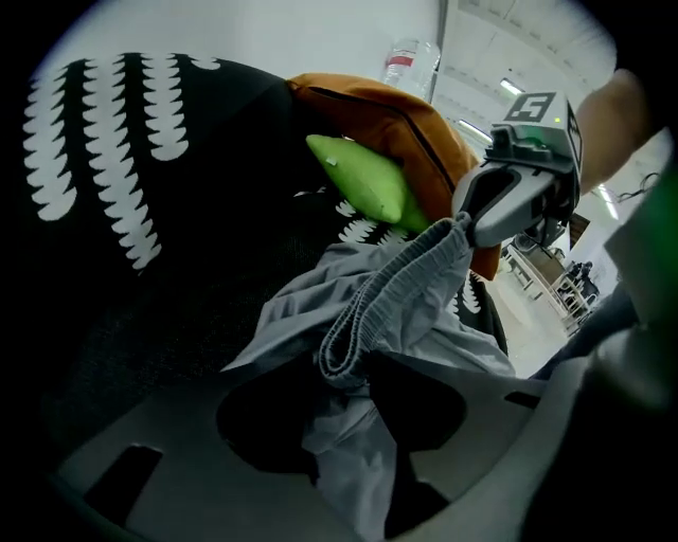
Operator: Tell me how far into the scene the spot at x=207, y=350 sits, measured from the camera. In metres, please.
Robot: 0.109
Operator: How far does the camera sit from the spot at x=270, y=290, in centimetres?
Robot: 16.2
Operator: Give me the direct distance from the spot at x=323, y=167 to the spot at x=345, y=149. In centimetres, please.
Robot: 6.6
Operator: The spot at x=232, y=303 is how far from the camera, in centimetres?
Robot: 14.4
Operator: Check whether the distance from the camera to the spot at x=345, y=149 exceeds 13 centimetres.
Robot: Yep
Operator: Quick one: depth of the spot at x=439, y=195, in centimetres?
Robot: 21.3
